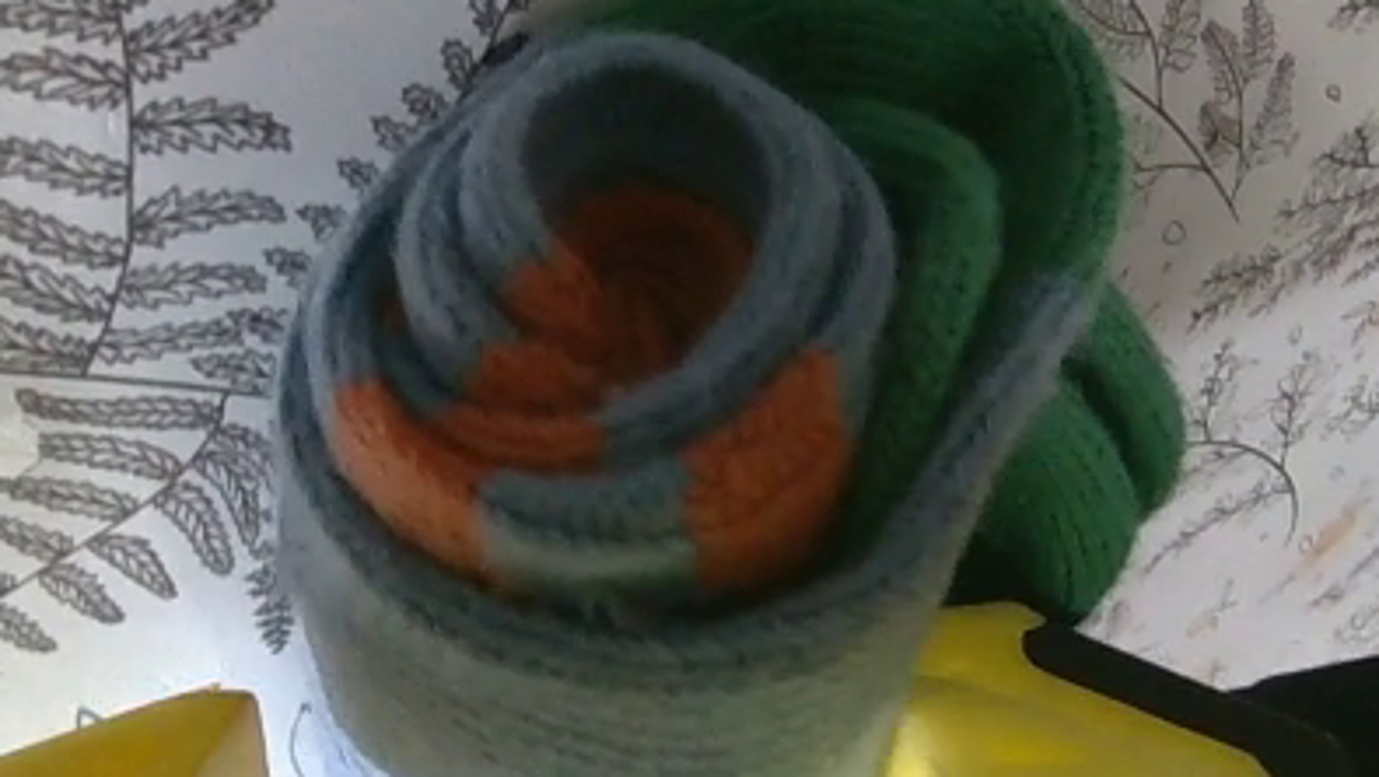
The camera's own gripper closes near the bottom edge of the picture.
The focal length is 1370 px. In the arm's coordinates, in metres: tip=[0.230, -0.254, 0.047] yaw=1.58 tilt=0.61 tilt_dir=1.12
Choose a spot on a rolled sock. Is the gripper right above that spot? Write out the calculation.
Rolled sock: pixel (635, 498)
Going straight down, the gripper lands at: (347, 436)
Gap right in the picture ≈ 0.004 m
Gap up in the picture ≈ 0.026 m, after correcting for the viewing angle (in raw pixels, the point is below the landing spot)
Picture right, in the arm's axes = (cos(yaw), sin(yaw)) = (cos(1.58), sin(1.58)) = (-0.009, 1.000)
Picture up, in the arm's axes = (-sin(yaw), cos(yaw)) = (-1.000, -0.009)
Move = gap right * picture right + gap up * picture up = 0.004 * (-0.009, 1.000) + 0.026 * (-1.000, -0.009) = (-0.026, 0.004) m
New position = tip + move = (0.230, -0.254) + (-0.026, 0.004) = (0.204, -0.250) m
Distance to move = sqrt((-0.026)^2 + 0.004^2) = 0.026 m
Lined up (within 0.02 m)? 0.026 >= 0.02, so no
